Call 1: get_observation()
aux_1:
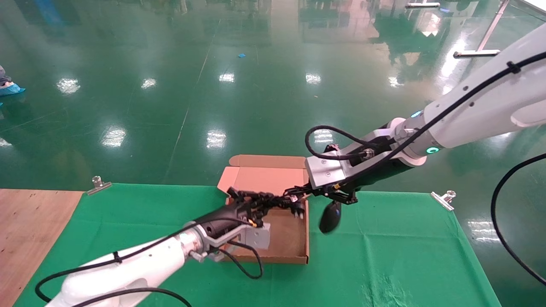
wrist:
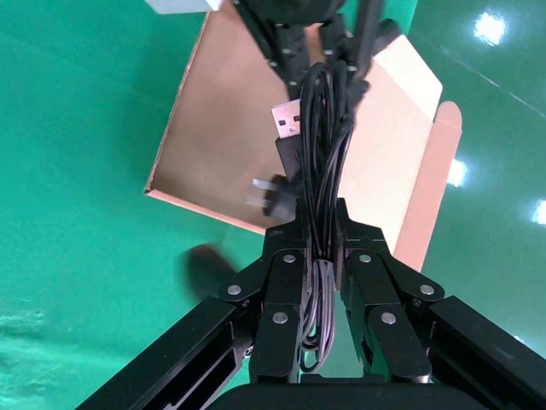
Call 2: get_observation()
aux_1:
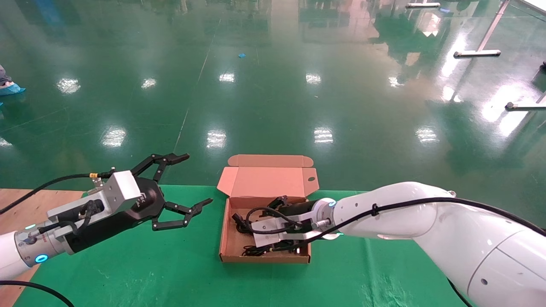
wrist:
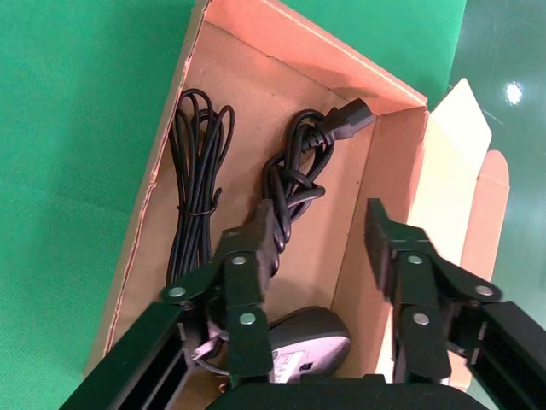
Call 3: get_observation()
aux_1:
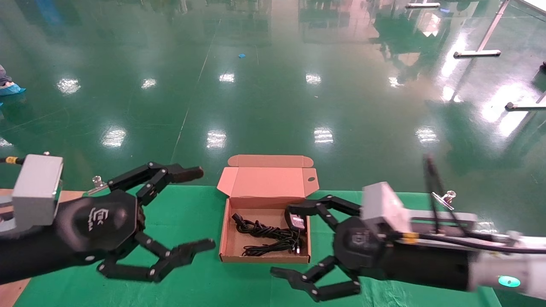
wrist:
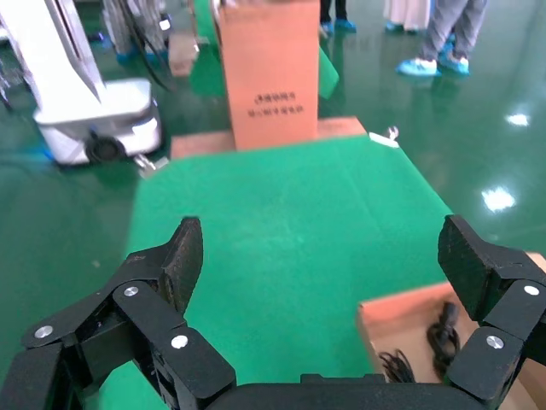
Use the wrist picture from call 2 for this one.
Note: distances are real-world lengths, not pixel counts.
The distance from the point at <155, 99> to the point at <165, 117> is 2.2 centimeters.
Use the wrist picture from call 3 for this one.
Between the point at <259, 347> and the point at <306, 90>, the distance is 133.7 centimeters.
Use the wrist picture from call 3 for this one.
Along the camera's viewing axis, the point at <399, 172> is 80.4 centimeters out.
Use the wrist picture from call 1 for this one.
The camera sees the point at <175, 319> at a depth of 41.3 centimeters.
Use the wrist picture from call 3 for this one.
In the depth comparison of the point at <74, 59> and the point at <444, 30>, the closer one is the point at <74, 59>.
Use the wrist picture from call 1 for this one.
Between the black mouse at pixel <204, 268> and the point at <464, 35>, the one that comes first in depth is the black mouse at pixel <204, 268>.
